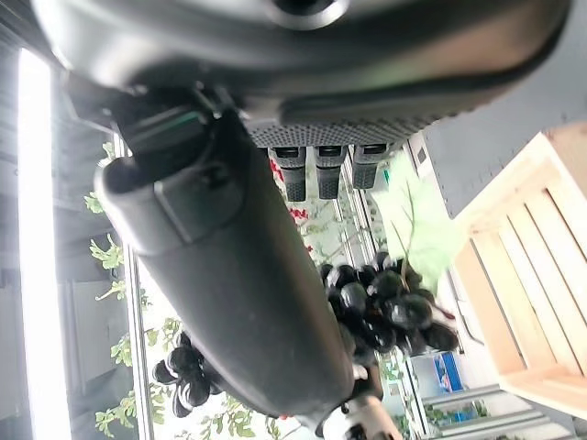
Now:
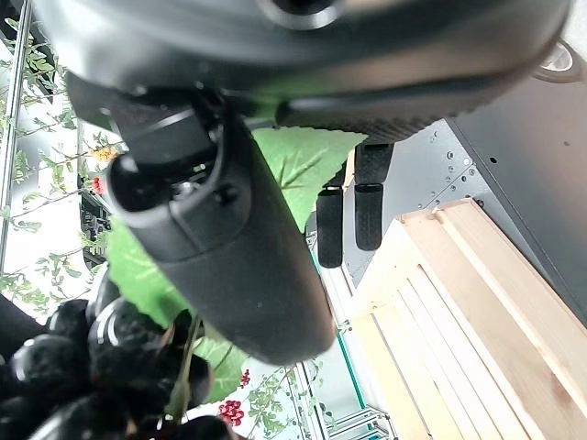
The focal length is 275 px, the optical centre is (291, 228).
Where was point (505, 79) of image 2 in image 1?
on the gripper
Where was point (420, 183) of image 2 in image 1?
[567, 88]
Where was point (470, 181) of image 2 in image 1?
out of view
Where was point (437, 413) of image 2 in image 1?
[530, 336]
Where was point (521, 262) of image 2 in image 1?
out of view
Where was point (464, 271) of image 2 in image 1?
out of view
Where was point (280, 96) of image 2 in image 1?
on the gripper
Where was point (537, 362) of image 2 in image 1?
out of view
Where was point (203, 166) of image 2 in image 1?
moved
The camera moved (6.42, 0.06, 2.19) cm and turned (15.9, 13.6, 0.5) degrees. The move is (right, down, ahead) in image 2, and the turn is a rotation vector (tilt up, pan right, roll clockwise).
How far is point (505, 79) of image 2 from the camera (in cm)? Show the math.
Match in image 1: it moves with the camera, so can't triangulate
Depth by eye: about 4.9 cm
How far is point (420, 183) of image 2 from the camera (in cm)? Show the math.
Match in image 1: (567, 88)
Lens distortion: too large to triangulate
Depth by eye: about 52.8 cm
